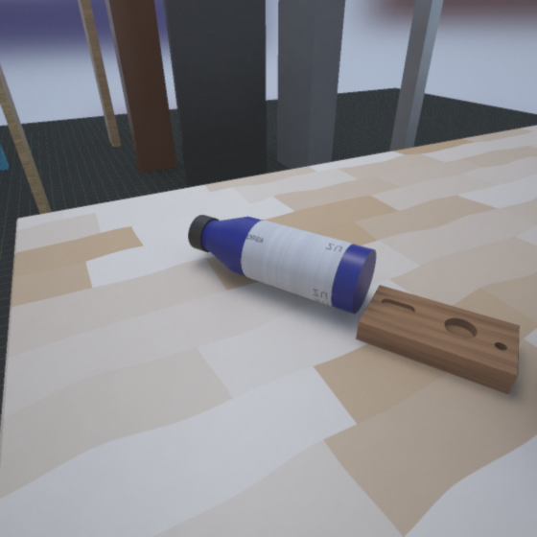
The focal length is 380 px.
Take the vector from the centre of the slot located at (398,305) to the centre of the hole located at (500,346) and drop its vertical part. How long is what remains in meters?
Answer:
0.062
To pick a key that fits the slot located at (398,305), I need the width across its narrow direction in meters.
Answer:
0.009
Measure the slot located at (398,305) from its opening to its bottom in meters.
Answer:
0.003
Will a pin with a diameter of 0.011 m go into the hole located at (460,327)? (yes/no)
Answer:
yes
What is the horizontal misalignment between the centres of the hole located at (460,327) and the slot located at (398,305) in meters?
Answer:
0.039
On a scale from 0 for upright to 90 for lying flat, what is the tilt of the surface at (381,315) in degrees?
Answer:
90
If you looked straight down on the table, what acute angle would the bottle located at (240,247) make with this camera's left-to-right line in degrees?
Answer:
31
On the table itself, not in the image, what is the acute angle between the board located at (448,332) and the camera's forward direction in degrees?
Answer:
60
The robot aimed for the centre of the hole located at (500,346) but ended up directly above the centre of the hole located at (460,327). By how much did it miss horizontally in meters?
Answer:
0.023
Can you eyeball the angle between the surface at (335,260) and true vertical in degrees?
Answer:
55
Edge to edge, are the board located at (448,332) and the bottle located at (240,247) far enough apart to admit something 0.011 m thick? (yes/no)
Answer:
no
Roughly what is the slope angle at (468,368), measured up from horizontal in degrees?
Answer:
90
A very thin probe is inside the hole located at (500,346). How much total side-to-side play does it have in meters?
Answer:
0.007
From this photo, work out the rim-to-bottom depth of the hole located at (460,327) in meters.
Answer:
0.006
